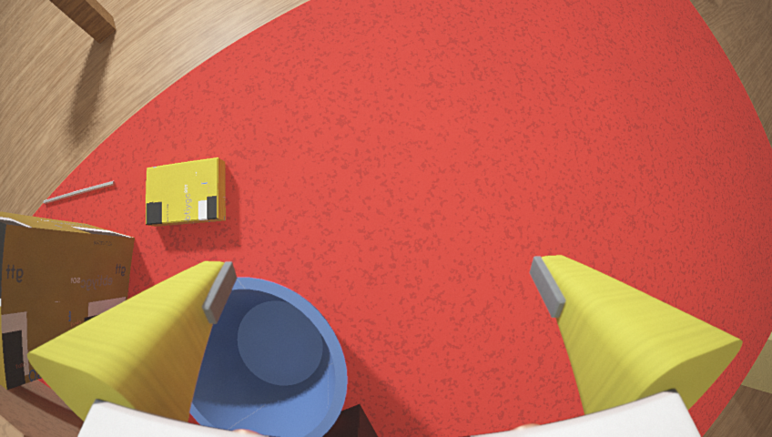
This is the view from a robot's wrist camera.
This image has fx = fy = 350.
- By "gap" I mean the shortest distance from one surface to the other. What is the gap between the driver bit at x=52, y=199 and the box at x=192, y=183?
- 3.7 cm
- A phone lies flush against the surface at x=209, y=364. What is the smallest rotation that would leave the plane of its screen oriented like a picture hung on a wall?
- 13°
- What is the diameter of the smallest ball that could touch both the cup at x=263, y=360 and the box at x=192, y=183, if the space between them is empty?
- 4.5 cm
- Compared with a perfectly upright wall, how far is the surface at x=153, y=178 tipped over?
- 90°
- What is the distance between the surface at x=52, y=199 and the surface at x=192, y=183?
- 14.3 cm
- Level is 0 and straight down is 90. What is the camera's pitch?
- 84°
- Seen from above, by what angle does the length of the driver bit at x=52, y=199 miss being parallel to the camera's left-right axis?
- 8°
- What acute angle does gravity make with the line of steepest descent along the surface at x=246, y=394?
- 14°
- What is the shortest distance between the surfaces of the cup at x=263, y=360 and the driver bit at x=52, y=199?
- 12.4 cm
